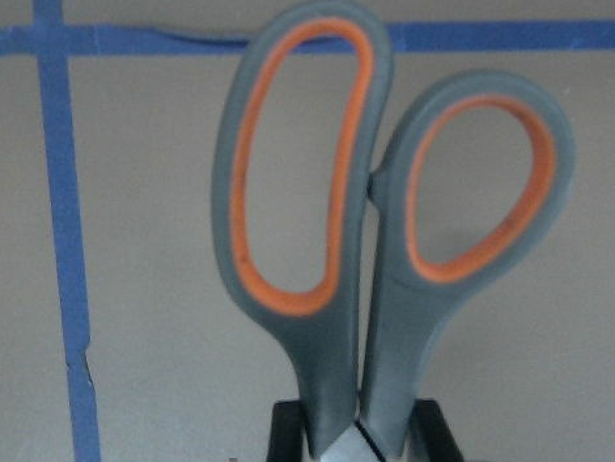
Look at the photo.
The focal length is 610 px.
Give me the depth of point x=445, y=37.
20.6 centimetres
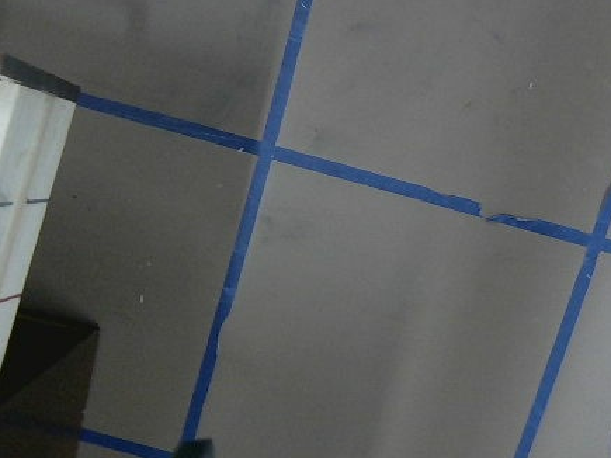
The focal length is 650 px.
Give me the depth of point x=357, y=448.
48.3 centimetres
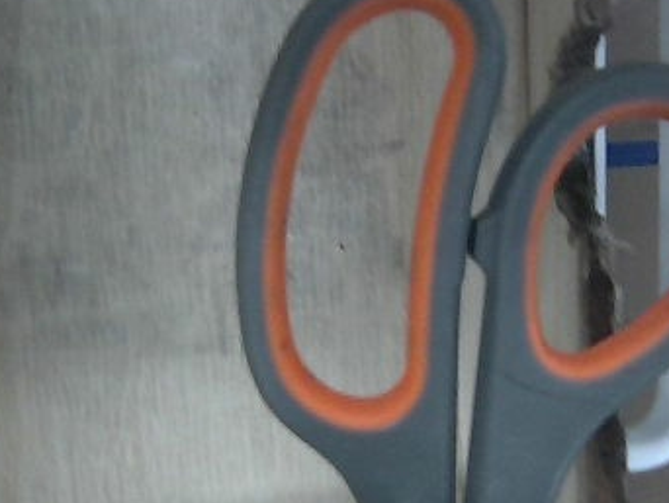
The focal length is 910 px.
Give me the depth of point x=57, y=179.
23.7 centimetres
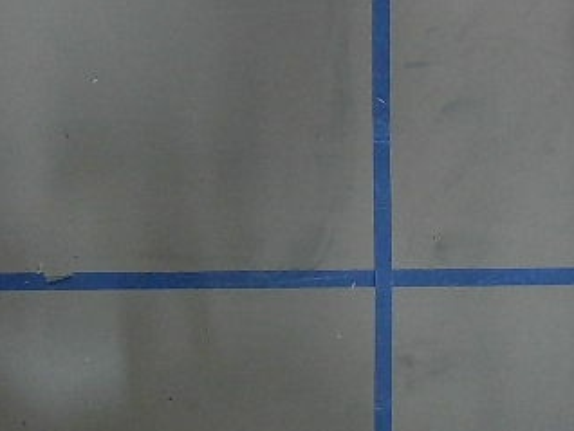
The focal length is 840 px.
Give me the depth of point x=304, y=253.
47.3 centimetres
